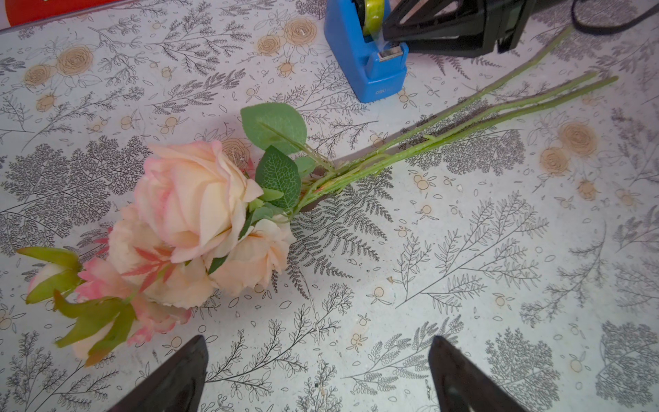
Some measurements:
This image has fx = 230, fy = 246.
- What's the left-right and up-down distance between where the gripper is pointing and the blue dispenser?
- Right by 0.049m; up by 0.102m.
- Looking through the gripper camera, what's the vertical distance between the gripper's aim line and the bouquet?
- Up by 0.025m.
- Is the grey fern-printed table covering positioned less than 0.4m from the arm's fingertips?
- Yes.
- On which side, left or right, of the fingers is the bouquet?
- Left.
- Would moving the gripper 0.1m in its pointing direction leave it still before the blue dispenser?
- Yes.
